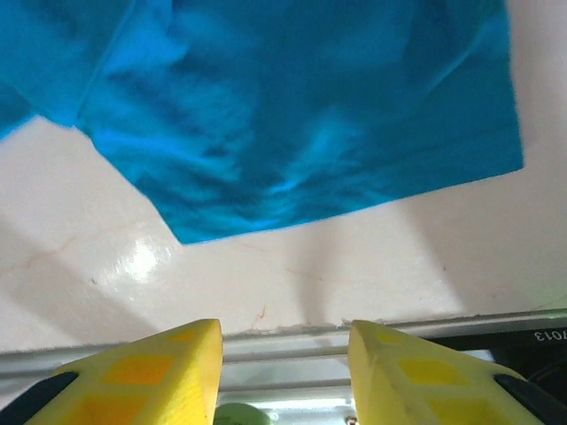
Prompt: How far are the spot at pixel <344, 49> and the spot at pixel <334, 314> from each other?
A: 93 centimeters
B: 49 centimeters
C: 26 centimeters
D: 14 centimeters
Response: D

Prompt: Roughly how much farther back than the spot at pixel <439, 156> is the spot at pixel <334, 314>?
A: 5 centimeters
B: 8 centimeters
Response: A

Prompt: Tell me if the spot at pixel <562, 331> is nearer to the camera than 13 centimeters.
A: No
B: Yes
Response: A

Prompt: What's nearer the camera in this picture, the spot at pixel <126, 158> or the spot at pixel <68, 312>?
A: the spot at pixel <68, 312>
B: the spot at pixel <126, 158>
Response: B

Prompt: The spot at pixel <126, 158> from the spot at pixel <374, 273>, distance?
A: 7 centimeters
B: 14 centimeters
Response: B

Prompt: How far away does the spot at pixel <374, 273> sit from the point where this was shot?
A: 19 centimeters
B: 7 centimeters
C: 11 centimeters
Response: A

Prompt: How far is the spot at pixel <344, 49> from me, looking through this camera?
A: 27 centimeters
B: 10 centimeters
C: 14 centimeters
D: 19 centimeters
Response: C

